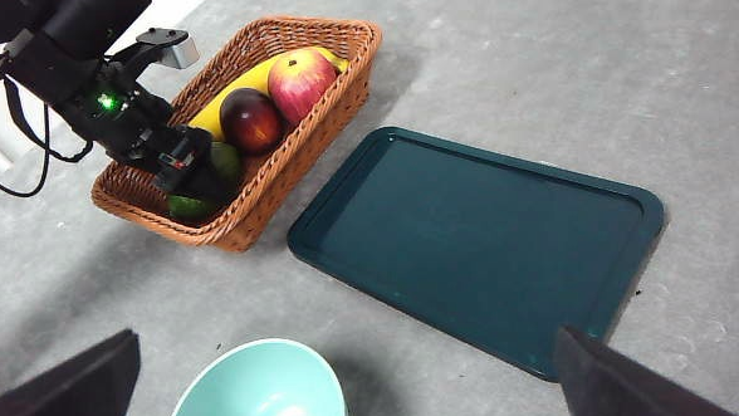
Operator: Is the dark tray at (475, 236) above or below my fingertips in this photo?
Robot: above
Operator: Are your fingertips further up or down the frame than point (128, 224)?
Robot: down
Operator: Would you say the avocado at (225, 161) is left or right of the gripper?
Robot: left
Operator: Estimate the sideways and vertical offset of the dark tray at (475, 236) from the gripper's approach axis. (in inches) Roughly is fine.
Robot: right: 4, down: 4
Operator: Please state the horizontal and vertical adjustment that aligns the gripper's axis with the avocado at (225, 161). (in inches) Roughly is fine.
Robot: left: 4, down: 3
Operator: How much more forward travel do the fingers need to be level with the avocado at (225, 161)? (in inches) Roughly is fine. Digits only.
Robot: 16
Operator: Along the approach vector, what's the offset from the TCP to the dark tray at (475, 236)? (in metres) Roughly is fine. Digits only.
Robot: 0.30
